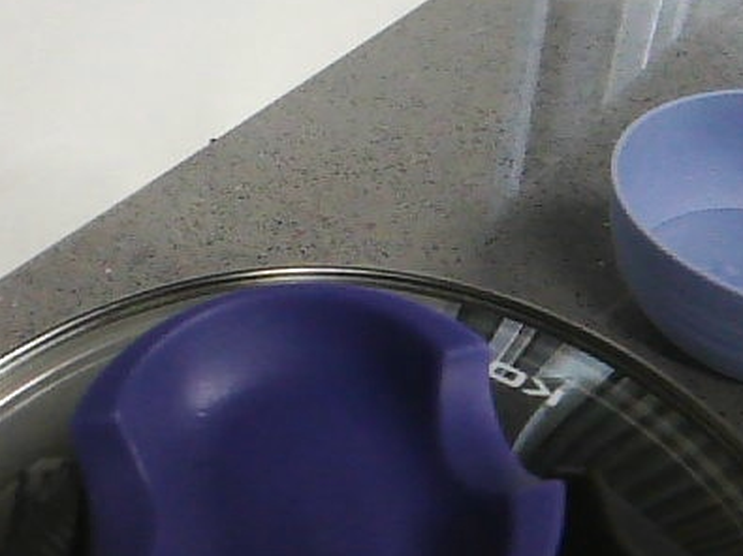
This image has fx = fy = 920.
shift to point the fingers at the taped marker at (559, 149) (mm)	no taped marker in view
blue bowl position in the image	(316, 502)
